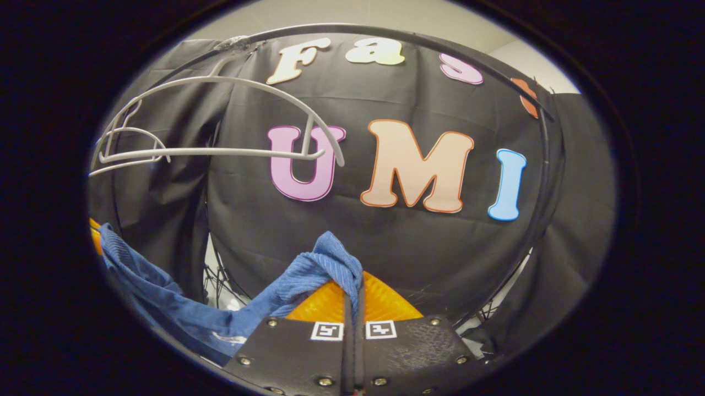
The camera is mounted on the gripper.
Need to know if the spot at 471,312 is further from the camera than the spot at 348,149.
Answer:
Yes
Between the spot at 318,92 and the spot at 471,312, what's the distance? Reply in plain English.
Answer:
The real-world distance between the spot at 318,92 and the spot at 471,312 is approximately 1.445 m.
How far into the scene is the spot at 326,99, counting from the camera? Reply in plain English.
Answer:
From the viewpoint of this photo, the spot at 326,99 is 0.506 m away.
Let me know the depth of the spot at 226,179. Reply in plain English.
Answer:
From the lens, the spot at 226,179 is about 0.617 m away.
